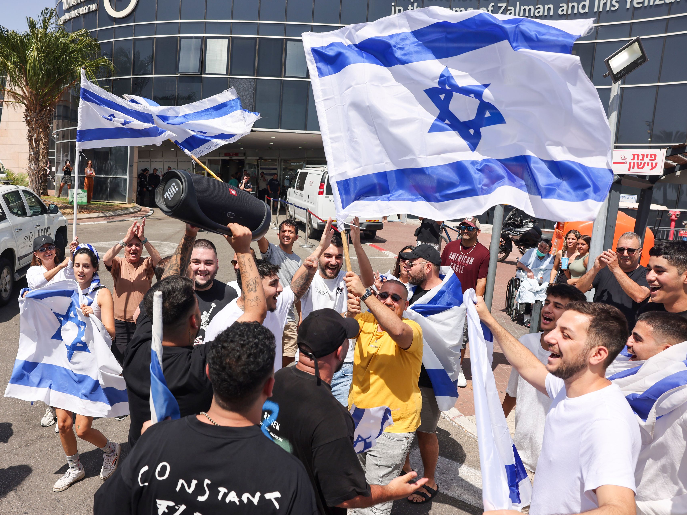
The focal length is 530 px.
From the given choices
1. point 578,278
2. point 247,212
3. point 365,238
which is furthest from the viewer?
point 365,238

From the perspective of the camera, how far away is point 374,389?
3532mm

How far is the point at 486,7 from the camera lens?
22414 mm

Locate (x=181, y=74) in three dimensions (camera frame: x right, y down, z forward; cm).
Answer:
(-750, -850, 2422)

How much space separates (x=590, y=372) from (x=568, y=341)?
16 centimetres

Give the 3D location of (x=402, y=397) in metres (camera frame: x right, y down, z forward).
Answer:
(0.39, 0.93, 3.52)

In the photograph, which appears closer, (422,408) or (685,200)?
(422,408)

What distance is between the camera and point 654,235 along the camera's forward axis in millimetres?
17220

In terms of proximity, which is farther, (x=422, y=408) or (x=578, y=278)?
(x=578, y=278)

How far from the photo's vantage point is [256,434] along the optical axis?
73.0 inches

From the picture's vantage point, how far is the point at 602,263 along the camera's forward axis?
15.4ft

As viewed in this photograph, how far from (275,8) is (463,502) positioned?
24.0 meters

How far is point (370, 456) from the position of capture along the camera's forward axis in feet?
11.3

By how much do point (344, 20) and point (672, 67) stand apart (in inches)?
525

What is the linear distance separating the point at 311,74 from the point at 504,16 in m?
1.43

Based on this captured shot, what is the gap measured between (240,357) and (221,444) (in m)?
0.31

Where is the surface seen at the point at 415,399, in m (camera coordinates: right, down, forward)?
(0.49, 0.96, 3.58)

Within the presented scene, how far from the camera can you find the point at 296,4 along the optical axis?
2367cm

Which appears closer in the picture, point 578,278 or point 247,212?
point 247,212

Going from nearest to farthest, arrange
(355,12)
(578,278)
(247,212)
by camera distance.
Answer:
(247,212) < (578,278) < (355,12)

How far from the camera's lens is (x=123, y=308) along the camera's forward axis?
486 cm

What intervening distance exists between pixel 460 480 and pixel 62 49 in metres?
21.9

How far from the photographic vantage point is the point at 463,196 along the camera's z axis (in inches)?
141
